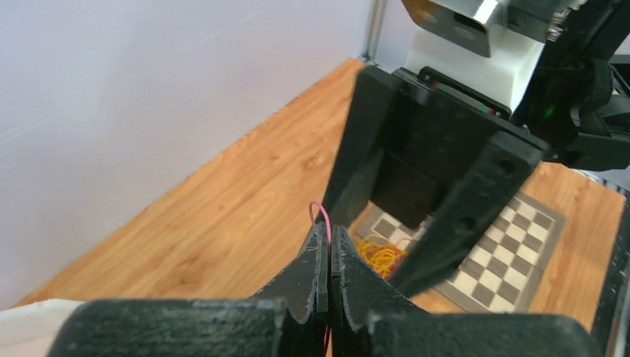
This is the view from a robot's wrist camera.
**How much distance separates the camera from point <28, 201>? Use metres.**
Maybe 0.471 m.

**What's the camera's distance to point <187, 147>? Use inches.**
Roughly 25.7 in.

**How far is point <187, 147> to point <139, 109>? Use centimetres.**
Estimated: 12.9 cm.

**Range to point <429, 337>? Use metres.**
Roughly 0.032 m from the viewpoint.

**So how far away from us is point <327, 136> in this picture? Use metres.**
That's 0.784 m.

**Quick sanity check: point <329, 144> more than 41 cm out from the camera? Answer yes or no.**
yes

